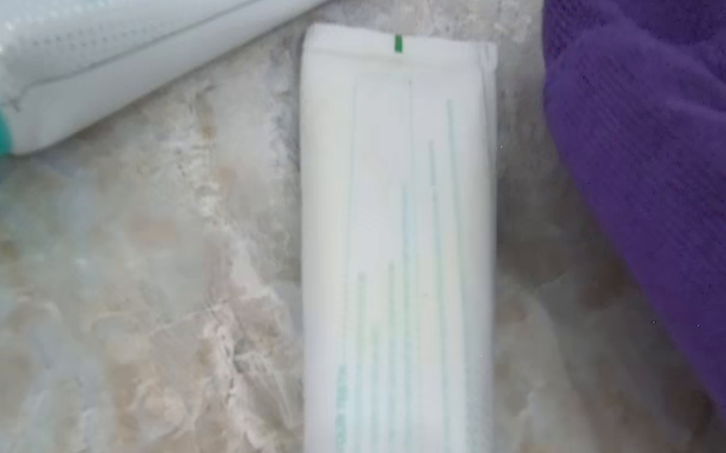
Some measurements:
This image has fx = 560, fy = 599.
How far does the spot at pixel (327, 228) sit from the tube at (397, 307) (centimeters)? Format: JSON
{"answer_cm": 2.1}

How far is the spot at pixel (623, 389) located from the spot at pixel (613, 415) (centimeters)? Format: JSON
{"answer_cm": 0.7}

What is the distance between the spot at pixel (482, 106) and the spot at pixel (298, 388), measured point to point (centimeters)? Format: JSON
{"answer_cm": 7.0}

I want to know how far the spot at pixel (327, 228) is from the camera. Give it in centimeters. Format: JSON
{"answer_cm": 11.0}

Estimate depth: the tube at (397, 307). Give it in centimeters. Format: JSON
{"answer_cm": 10.0}

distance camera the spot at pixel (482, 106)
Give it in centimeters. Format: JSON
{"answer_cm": 12.8}

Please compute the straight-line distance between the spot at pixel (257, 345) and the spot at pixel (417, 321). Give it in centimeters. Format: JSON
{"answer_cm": 3.4}

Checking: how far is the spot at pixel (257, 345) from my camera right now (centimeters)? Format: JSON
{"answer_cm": 11.1}

